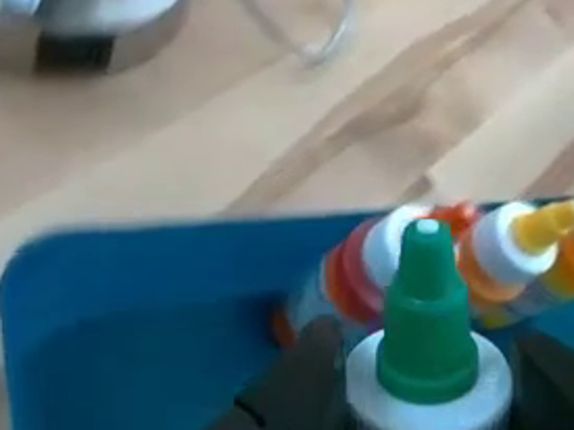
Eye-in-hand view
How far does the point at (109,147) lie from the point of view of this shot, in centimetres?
29.5 cm

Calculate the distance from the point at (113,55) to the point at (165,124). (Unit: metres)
0.036 m

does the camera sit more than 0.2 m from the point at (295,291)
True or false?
True

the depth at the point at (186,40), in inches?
12.8 in

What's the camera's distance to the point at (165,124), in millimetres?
307 mm

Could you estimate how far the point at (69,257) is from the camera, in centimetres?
21.1 cm

